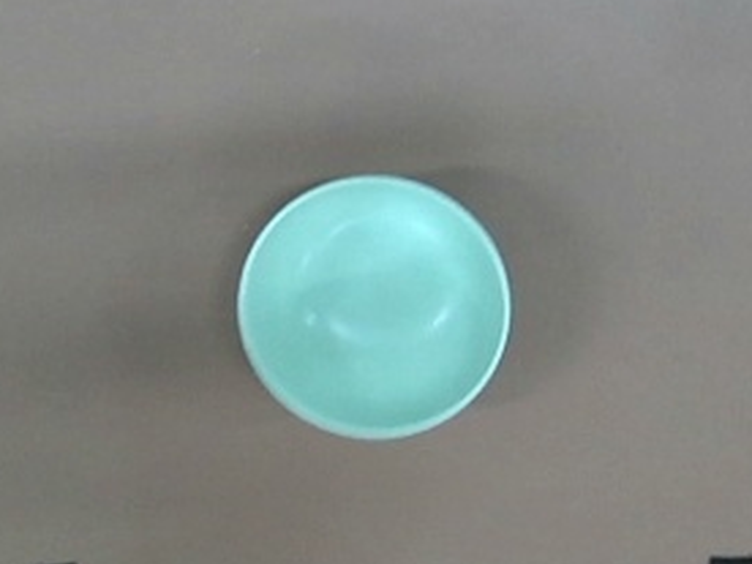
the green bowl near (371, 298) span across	14 centimetres
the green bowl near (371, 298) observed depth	57 centimetres
